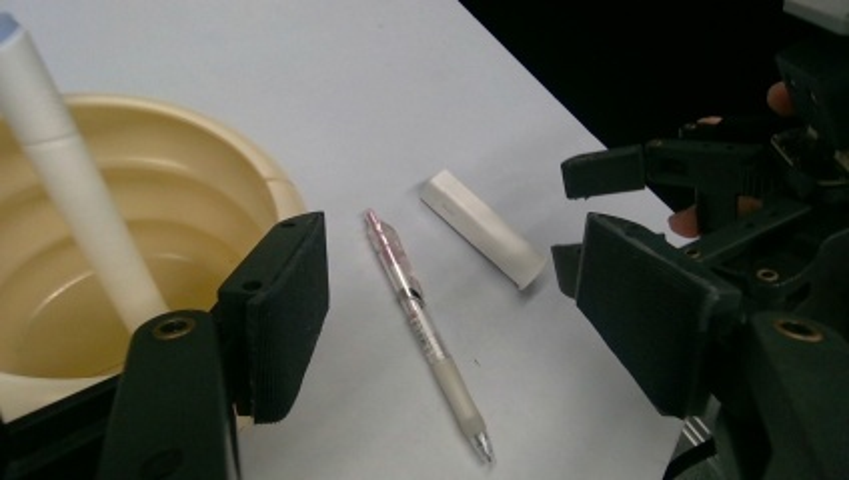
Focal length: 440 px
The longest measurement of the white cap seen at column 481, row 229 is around 8.8 cm.
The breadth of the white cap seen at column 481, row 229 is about 2.5 cm.
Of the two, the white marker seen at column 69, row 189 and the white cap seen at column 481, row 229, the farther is the white cap.
